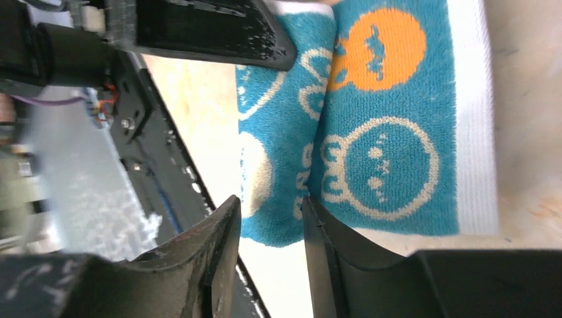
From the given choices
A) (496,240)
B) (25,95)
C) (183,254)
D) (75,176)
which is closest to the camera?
(183,254)

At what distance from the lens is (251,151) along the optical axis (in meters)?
0.15

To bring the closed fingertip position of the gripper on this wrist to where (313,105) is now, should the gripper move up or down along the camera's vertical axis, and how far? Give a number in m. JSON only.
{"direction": "up", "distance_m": 0.050}

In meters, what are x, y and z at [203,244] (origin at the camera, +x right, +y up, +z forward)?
(-0.022, -0.024, 0.082)

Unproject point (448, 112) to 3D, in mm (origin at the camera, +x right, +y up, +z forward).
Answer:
(72, 21, 123)

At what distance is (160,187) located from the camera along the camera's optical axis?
31.6cm

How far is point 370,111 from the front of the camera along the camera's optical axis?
0.14 m

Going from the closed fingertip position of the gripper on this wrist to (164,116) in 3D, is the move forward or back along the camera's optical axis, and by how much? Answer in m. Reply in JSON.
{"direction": "forward", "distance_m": 0.145}

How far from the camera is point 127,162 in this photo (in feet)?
1.14

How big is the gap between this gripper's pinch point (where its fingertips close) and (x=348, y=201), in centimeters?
4.0

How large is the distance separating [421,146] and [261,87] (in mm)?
84

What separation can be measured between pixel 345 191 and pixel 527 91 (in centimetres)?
9.1

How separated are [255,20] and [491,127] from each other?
0.11 m

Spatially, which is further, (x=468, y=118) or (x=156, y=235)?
(x=156, y=235)

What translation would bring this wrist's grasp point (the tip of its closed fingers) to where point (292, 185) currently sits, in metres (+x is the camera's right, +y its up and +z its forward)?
(0.010, 0.007, 0.008)

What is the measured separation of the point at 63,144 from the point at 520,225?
23.78 inches

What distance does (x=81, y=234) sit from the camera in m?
0.49

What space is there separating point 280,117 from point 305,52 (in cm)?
3.6

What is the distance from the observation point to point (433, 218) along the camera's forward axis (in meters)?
0.13

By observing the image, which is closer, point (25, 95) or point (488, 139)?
point (488, 139)

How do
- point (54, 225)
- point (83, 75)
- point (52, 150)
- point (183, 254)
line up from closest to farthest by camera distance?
point (183, 254) → point (83, 75) → point (52, 150) → point (54, 225)

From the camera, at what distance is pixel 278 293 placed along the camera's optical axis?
23.5 centimetres

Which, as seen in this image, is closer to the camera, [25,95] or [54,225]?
[25,95]

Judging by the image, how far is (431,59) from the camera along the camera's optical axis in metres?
0.12

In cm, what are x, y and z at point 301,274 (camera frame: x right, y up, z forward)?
(1.5, -8.6, 21.6)

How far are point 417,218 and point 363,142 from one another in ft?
0.15

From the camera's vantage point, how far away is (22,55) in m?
0.25
